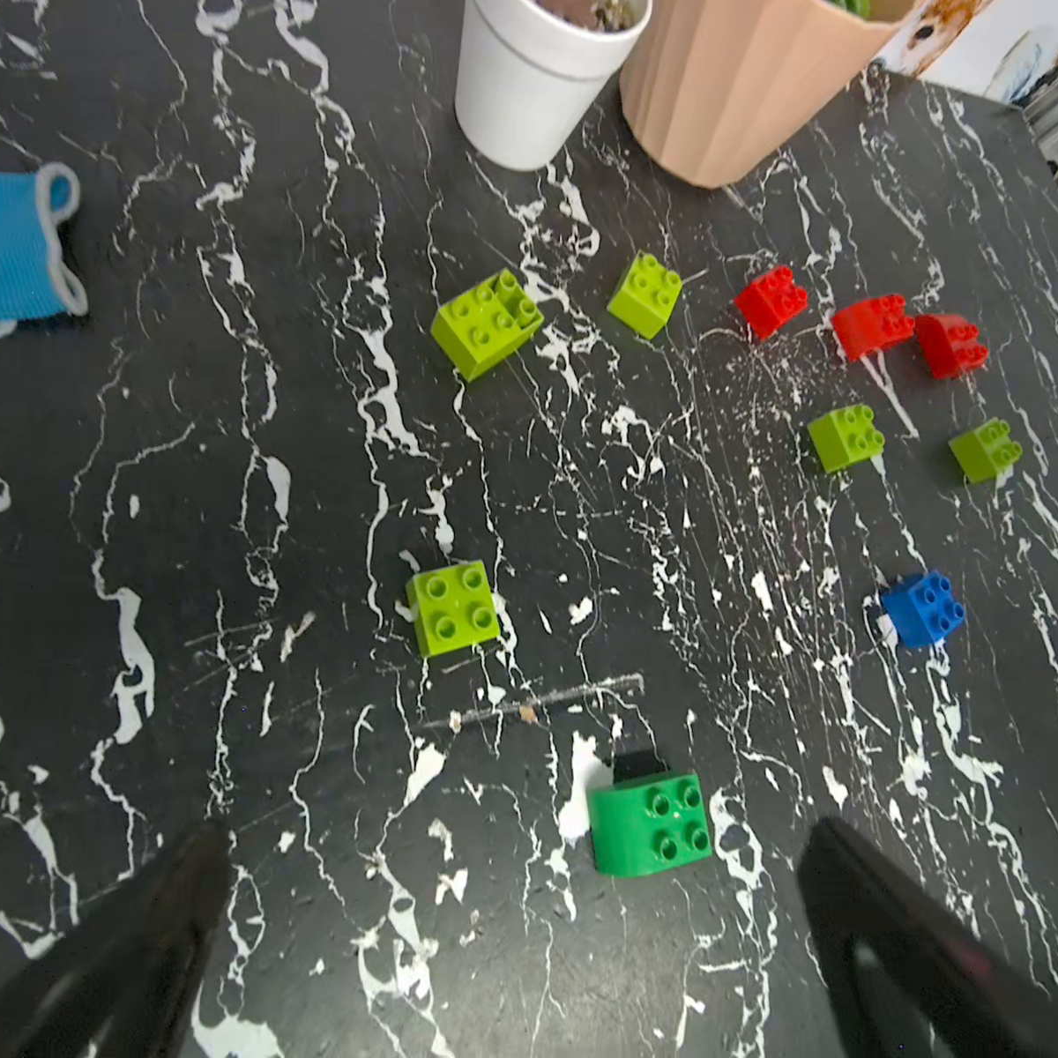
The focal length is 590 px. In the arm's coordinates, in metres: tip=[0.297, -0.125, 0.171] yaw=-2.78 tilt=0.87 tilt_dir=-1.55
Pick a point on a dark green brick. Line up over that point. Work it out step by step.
Dark green brick: pixel (651, 825)
Spot straight below the gripper: (374, 788)
Gap right in the image ~ 0.113 m
Gap up in the image ~ -0.016 m
Image right, in the arm's axes = (cos(yaw), sin(yaw)) = (cos(-2.78), sin(-2.78)) = (-0.935, -0.354)
Image up, in the arm's axes = (-sin(yaw), cos(yaw)) = (0.354, -0.935)
Move = gap right * image right + gap up * image up = 0.113 * (-0.935, -0.354) + (-0.016) * (0.354, -0.935) = (-0.111, -0.025) m
Goal = tip + move = (0.297, -0.125) + (-0.111, -0.025) = (0.186, -0.150) m
Distance to move = sqrt((-0.111)**2 + (-0.025)**2) = 0.114 m
Lined up before moving (within 0.02 m)? 0.114 >= 0.02, so no
